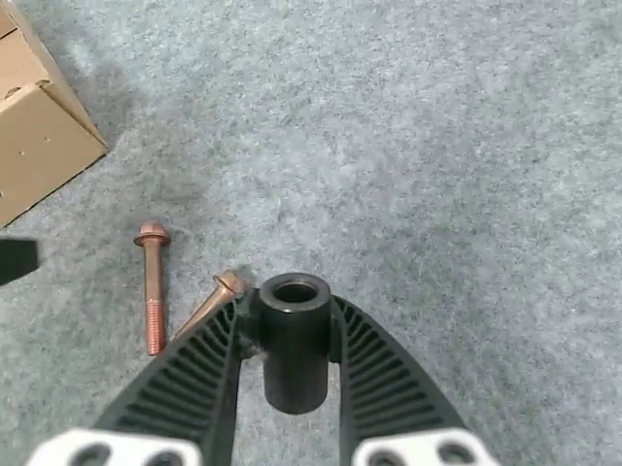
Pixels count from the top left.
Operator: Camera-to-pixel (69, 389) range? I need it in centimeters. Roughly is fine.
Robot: 24 cm
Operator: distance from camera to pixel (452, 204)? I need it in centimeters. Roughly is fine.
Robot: 24 cm
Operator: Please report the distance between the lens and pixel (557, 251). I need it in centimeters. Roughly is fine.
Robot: 22 cm
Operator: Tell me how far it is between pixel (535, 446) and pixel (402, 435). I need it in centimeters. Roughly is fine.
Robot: 15 cm
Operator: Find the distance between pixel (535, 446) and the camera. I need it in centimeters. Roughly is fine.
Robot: 19 cm
